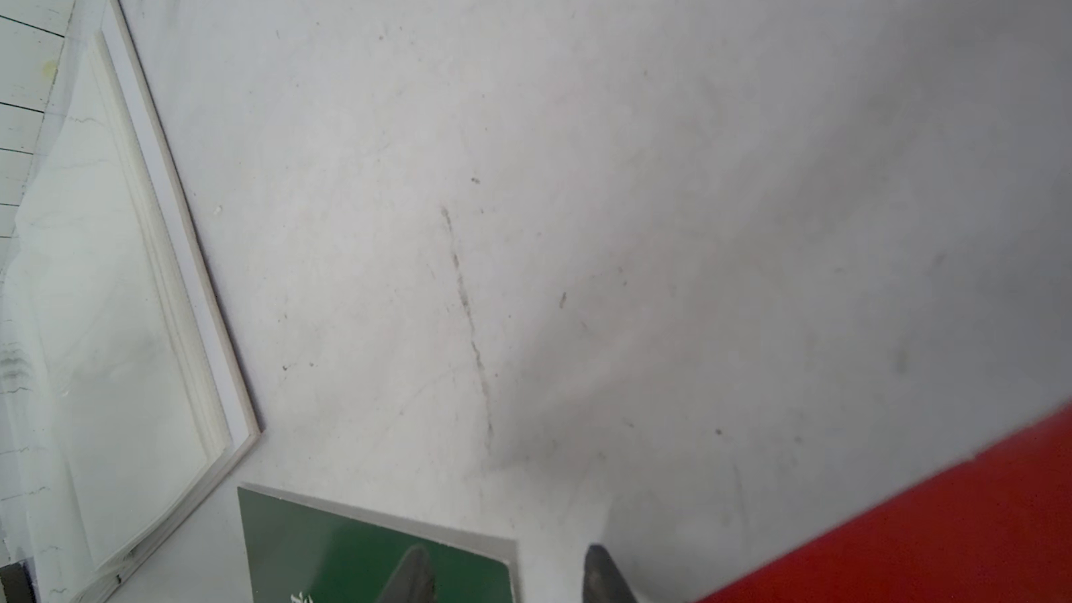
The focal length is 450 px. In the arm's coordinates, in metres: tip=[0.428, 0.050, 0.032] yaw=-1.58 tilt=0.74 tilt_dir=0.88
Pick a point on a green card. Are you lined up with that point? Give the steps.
Green card: pixel (320, 558)
Going straight down, the gripper lands at: (547, 537)
Offset right in the picture ≈ -0.094 m
Offset up in the picture ≈ -0.035 m
Picture right, in the arm's axes = (cos(yaw), sin(yaw)) = (cos(-1.58), sin(-1.58)) = (-0.009, -1.000)
Picture up, in the arm's axes = (-sin(yaw), cos(yaw)) = (1.000, -0.009)
Move = offset right × picture right + offset up × picture up = -0.094 × (-0.009, -1.000) + (-0.035) × (1.000, -0.009) = (-0.034, 0.094) m
Target = tip + move = (0.428, 0.050) + (-0.034, 0.094) = (0.394, 0.144) m
Length of the move = √((-0.034)² + 0.094²) = 0.100 m
Lined up (within 0.02 m)? 0.100 ≥ 0.02, so no
